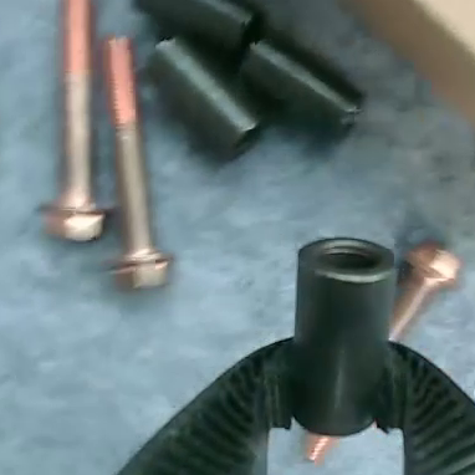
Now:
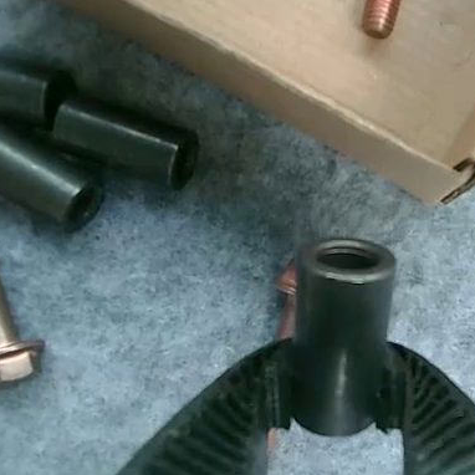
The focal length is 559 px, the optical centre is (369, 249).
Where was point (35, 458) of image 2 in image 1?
[140, 362]
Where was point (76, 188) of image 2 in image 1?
[247, 125]
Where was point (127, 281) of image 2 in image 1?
[263, 220]
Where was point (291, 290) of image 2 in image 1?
[421, 267]
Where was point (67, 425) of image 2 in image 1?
[176, 339]
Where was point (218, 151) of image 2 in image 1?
[376, 118]
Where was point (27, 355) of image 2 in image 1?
[165, 266]
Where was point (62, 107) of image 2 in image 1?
[256, 43]
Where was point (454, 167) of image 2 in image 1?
out of view
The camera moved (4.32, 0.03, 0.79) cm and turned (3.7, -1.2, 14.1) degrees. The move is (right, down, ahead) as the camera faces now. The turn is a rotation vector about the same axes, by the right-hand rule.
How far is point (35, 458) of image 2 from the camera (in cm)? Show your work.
Match in image 1: (140, 362)
Lens distortion: small
Corrected for the turn = (140, 362) rotated by (-3.7, 1.2, -14.1) degrees = (188, 451)
Disparity in x = 188 - 35 = 153 px
Pixels from centre = 188 - 369 = -181 px
Depth = (focal length · move right - pixels from centre · move ahead) / disparity = (559 · 4.32 - (-181) · 0.79) / 153 = (2414.88 - (-142.99)) / 153 = 2557.87 / 153 = 16.7 cm
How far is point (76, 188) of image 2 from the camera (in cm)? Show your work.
Match in image 1: (247, 125)
Lens distortion: small
Corrected for the turn = (247, 125) rotated by (-3.7, 1.2, -14.1) degrees = (239, 194)
Disparity in x = 239 - 76 = 163 px
Pixels from centre = 239 - 369 = -130 px
Depth = (focal length · move right - pixels from centre · move ahead) / disparity = (559 · 4.32 - (-130) · 0.79) / 163 = (2414.88 - (-102.7)) / 163 = 2517.58 / 163 = 15.4 cm
